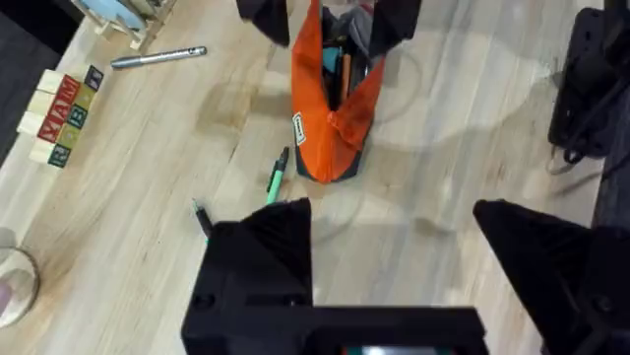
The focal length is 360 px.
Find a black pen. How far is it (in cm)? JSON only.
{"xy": [202, 217], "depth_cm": 46.4}
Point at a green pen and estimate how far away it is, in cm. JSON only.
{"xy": [278, 177], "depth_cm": 46.4}
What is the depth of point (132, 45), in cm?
52.4
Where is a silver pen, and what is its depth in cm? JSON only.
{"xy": [157, 59], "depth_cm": 52.6}
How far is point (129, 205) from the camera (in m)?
0.483
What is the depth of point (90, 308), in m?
0.455
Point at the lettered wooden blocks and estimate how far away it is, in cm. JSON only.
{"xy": [67, 112], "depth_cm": 48.8}
